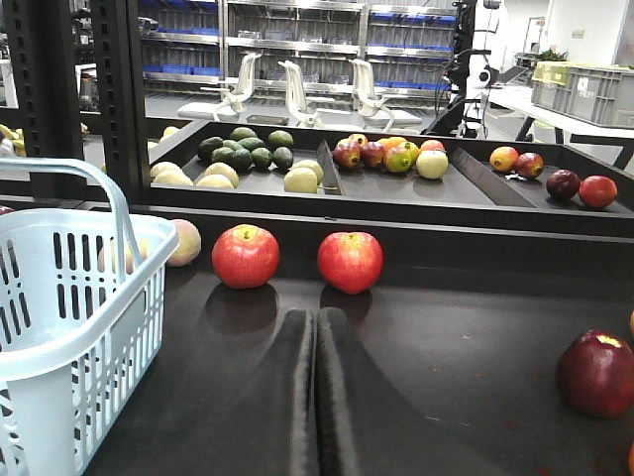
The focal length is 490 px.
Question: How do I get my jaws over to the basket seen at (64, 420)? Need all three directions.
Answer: Left: 18.0cm, down: 19.4cm, forward: 18.8cm.

